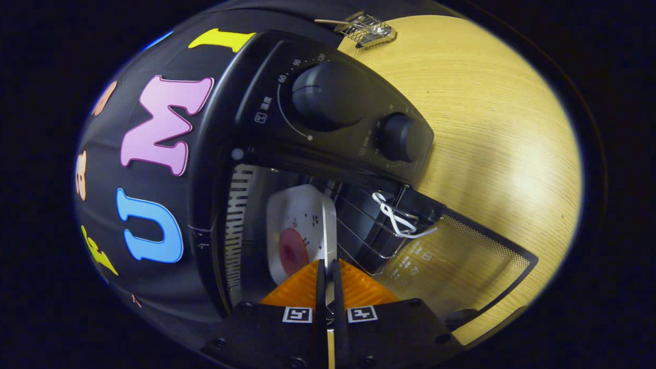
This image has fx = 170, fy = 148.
**Which of the white plate at (300, 227) or the surface at (293, 80) is the shorter distance from the camera?**
The surface at (293, 80)

**In this picture, how far from the camera is the surface at (350, 269)?**
4.6 inches

**Which object lies further away from the lens, the surface at (334, 147) or the surface at (286, 73)?**
The surface at (334, 147)

